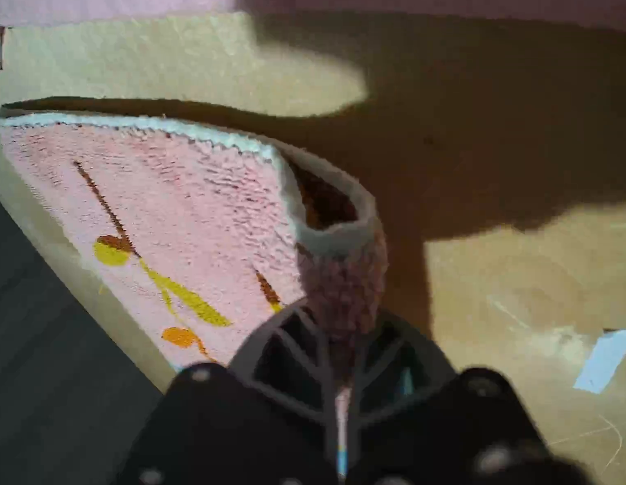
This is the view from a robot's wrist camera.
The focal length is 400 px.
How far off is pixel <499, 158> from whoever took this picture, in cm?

I'd estimate 9.3 cm.

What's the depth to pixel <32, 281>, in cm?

94.0 cm.

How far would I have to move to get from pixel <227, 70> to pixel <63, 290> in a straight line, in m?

Best guess: 1.106 m.

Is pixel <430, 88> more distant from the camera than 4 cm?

yes

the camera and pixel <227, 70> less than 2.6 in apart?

no

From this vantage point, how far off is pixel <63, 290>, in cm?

Roughly 101.6 cm from the viewpoint.

